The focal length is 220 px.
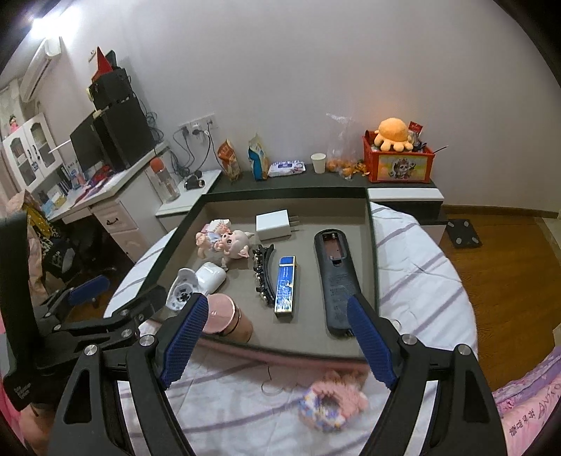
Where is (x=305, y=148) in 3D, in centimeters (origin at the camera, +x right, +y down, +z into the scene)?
(15.5, -49.3, 108.3)

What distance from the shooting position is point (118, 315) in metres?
0.105

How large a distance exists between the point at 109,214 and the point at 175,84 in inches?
31.25

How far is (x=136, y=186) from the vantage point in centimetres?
92.9

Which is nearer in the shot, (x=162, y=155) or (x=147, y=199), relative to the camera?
(x=147, y=199)

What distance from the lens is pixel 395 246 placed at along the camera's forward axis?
269 mm

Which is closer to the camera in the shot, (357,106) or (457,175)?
(357,106)

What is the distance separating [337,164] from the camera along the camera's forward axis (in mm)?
1008

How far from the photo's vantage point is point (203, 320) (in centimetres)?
10.7

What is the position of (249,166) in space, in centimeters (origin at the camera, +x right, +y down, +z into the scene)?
(-16.1, -43.3, 121.3)

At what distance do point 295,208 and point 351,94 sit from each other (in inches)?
34.40

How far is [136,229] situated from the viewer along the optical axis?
0.953m

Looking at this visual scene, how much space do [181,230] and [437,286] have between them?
0.376 m

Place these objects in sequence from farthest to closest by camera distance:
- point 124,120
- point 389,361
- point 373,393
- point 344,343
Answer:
1. point 124,120
2. point 344,343
3. point 373,393
4. point 389,361

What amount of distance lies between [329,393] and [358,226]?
0.235 m

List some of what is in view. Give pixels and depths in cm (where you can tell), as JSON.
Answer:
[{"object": "orange plush", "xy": [392, 132], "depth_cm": 76.5}, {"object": "pink round tin", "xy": [224, 317], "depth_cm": 19.3}, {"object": "blue lighter", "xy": [286, 288], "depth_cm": 24.6}, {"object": "pig doll", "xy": [224, 242], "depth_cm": 29.1}, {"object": "dark-rimmed tray", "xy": [370, 253]}, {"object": "white charger", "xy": [275, 226], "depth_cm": 31.5}]

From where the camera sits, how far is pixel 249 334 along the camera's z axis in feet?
0.728

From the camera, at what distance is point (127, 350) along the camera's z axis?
0.219ft
